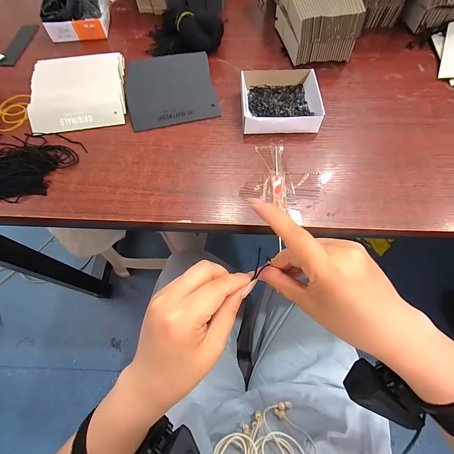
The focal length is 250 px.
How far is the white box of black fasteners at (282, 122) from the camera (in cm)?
35.1
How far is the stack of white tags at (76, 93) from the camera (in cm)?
36.2
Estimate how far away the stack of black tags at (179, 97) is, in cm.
36.0
